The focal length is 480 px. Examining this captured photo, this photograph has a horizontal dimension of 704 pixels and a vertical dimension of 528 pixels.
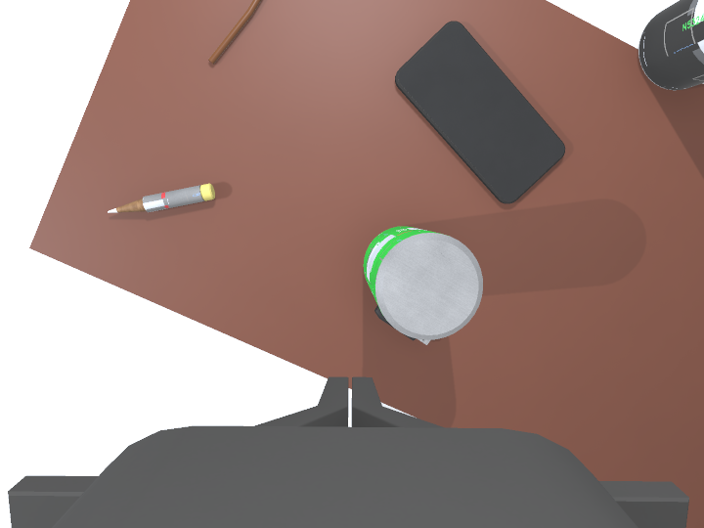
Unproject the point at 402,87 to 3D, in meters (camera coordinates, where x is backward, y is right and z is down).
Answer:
(-0.384, 0.040, -0.142)

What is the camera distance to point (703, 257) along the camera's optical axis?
0.42 meters

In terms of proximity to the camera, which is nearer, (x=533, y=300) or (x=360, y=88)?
(x=360, y=88)

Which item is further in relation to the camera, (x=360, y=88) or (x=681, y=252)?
(x=681, y=252)

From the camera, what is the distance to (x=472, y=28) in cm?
38.9

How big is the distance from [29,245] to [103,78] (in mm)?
149

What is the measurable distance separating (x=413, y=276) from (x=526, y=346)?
190 mm

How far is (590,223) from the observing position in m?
0.41

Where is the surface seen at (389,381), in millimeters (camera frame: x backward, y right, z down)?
(-419, 33, 103)

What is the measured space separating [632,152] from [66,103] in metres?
0.47

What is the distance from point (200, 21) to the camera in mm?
380

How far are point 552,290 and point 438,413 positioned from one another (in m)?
0.15

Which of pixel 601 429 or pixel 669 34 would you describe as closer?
pixel 669 34

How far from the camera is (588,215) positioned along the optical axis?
410mm

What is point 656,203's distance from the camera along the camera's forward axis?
411 mm

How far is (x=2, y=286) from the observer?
39.8cm

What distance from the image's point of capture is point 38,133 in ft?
1.26
